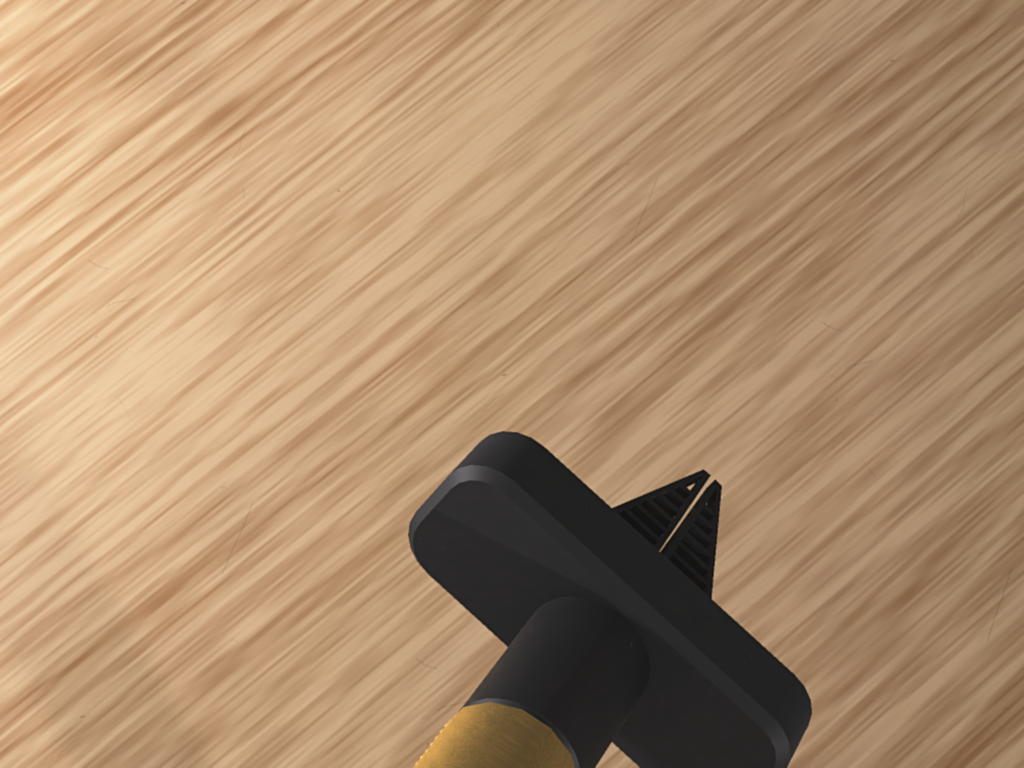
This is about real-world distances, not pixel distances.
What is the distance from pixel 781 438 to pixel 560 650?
0.336 meters

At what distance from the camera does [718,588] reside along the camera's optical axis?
0.874 m

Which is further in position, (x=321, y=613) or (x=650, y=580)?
(x=321, y=613)

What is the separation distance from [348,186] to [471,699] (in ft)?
1.331

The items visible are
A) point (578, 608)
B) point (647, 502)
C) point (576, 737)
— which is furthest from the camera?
point (647, 502)

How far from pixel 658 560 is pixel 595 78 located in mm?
377

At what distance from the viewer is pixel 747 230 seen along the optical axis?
91.6 cm

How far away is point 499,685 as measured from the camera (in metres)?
0.565

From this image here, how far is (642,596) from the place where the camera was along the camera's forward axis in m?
0.600

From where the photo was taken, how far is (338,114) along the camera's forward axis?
3.053ft

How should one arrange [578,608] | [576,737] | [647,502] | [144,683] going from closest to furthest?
[576,737], [578,608], [647,502], [144,683]

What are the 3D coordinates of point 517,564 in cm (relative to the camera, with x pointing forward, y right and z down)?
(61.0, 0.2, 5.6)

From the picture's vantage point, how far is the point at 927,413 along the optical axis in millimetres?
894

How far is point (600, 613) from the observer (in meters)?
0.595

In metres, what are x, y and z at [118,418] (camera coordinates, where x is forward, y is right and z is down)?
(0.895, -0.180, 0.016)

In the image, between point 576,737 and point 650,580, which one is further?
point 650,580

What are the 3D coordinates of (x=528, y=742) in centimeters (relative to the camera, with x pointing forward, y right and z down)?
(54.3, 0.5, 9.9)

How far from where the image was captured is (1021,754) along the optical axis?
0.856m

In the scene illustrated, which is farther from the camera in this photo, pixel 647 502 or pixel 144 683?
pixel 144 683

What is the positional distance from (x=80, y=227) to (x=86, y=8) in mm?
111

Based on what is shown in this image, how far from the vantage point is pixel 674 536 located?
0.669m

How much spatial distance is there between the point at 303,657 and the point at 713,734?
0.994ft

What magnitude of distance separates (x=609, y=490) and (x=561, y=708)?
1.086 ft
